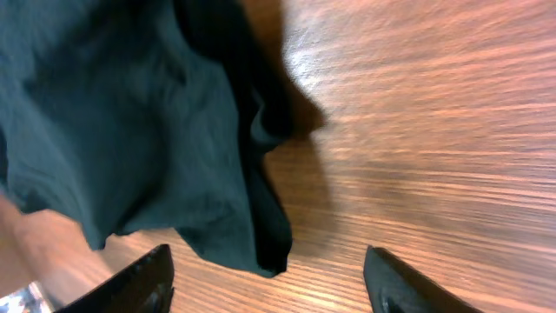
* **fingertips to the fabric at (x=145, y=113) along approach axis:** 0.089 meters
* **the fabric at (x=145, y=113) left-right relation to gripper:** Left
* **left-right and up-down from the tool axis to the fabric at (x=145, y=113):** Left 0.077 meters, up 0.025 meters
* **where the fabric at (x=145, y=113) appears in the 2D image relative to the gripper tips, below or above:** Above
